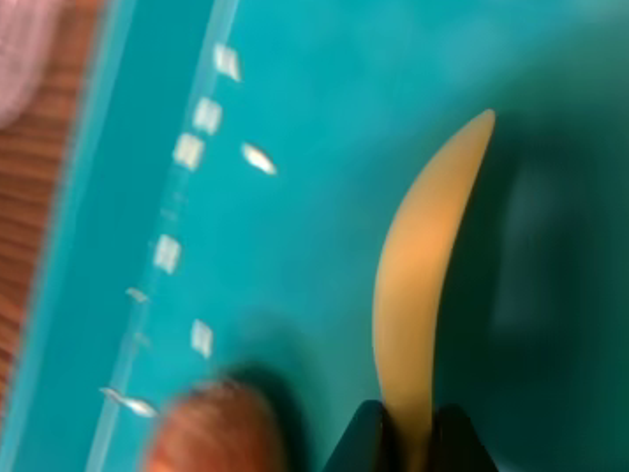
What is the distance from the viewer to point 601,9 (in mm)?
89

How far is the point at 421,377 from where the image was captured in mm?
84

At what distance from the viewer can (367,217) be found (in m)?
0.112

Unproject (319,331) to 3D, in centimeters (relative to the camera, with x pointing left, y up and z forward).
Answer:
(-0.2, -1.9, 11.8)

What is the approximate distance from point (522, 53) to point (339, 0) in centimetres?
3.8

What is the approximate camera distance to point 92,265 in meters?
0.135

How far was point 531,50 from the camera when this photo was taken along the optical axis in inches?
3.76

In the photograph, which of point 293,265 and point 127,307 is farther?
point 127,307

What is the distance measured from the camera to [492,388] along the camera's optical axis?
10.0 cm

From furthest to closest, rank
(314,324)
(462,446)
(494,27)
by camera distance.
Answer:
(314,324)
(494,27)
(462,446)

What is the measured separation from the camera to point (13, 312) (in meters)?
0.163

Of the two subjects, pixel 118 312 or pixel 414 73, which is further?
pixel 118 312

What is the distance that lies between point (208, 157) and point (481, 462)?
0.087m

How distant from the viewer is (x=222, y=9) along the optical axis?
125 millimetres

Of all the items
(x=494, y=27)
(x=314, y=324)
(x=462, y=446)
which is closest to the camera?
(x=462, y=446)

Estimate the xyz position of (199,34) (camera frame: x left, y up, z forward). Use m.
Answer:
(0.024, 0.043, 0.127)

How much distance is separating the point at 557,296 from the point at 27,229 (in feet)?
0.434

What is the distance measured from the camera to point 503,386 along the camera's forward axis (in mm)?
99

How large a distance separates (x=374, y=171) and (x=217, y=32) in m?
0.047

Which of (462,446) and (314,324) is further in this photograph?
(314,324)

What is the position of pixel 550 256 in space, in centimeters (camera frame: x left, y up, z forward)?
(-4.1, -0.4, 9.5)

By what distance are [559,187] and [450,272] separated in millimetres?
25

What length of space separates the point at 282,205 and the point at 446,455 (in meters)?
0.064
